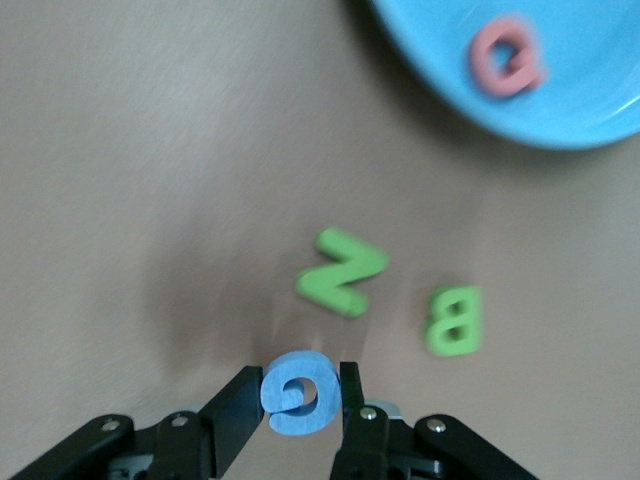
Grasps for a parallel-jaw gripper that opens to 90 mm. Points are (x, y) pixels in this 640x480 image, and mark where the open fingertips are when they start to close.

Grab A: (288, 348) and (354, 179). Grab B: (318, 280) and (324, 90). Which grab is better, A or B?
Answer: A

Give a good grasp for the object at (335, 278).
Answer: [[282, 244], [389, 295]]

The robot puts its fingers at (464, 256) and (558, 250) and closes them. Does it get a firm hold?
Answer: No

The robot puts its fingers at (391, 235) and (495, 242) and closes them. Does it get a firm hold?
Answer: No

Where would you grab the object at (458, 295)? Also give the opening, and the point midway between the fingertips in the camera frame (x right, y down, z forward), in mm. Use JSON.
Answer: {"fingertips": [[400, 321], [488, 313]], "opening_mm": 46, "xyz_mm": [59, 36, 183]}

